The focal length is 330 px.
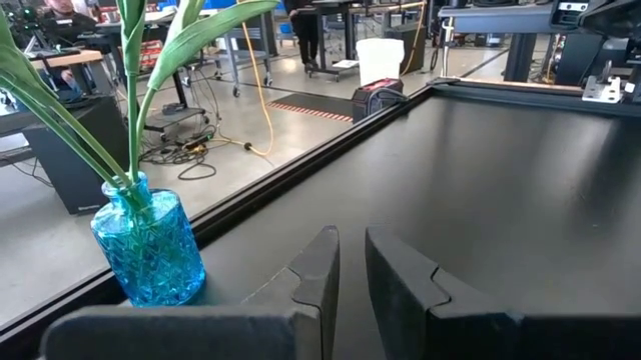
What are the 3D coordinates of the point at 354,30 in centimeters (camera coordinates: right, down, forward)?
(41.7, -207.9, 440.0)

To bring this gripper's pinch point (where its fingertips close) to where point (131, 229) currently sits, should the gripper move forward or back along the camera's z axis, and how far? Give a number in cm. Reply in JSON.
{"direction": "forward", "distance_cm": 11.9}

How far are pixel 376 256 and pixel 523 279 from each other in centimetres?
23.7

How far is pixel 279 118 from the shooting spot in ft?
10.431

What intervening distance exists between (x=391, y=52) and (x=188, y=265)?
10.015 feet

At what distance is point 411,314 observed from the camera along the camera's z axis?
6.6cm

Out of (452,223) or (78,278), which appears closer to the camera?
(452,223)

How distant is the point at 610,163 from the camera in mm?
411

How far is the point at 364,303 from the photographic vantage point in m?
0.256

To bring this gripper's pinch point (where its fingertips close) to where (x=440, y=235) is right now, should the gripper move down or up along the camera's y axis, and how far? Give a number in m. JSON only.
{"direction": "down", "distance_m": 0.033}

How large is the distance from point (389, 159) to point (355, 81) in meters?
3.892

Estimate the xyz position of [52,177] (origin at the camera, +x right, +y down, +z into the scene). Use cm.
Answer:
(-152.1, -3.1, 180.3)

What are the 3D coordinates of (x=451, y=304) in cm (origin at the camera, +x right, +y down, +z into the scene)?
(2.3, 2.2, 5.8)

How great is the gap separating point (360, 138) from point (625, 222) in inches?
13.50

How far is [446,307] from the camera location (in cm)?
5.7

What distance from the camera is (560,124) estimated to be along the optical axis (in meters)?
0.531

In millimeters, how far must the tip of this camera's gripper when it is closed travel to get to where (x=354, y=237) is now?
221

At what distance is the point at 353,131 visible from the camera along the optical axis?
53.2 centimetres

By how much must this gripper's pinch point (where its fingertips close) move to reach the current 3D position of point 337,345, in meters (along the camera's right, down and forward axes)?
(-0.001, 0.095, 0.117)

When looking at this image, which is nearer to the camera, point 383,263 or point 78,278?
point 383,263

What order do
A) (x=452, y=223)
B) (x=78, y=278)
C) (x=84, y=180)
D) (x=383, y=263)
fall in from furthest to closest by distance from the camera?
(x=84, y=180)
(x=78, y=278)
(x=452, y=223)
(x=383, y=263)

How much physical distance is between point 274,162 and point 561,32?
1998mm

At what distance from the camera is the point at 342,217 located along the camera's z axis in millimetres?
357

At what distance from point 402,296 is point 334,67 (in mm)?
4553

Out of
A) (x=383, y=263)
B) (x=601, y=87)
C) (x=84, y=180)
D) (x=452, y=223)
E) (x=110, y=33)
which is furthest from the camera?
(x=110, y=33)

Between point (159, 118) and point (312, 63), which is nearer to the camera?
point (159, 118)

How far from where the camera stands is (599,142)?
467mm
